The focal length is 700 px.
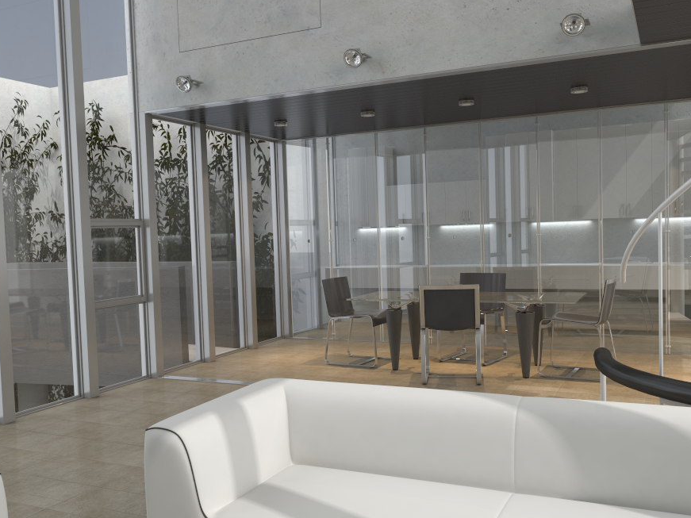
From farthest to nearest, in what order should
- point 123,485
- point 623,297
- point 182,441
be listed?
point 623,297 → point 123,485 → point 182,441

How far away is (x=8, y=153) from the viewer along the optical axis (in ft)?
18.7

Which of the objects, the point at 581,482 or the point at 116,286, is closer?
the point at 581,482

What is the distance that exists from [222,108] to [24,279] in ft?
8.22

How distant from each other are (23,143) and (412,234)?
4.65m

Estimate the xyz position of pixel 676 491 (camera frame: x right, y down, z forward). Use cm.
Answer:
(119, 84, 255)

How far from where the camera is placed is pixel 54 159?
612 cm

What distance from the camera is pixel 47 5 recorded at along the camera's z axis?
6.08 metres

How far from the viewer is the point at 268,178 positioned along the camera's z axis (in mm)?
9399

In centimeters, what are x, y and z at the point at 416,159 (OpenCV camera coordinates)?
(87, -122, 872)

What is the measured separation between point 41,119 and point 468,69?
11.9ft

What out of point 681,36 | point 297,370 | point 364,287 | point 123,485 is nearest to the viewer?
point 123,485

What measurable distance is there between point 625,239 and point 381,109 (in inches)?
120

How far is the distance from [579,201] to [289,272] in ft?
12.7

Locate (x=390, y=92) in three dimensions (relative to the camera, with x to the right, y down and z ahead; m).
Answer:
(0.41, -1.53, 6.50)

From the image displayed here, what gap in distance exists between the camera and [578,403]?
9.25 ft

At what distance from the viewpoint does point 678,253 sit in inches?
297

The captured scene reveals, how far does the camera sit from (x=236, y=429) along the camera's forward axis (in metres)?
2.91

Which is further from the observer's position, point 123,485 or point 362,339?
point 362,339

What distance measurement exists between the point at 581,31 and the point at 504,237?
3521mm

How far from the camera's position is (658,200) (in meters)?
7.60

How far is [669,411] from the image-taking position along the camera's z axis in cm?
267

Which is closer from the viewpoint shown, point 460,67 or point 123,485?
point 123,485
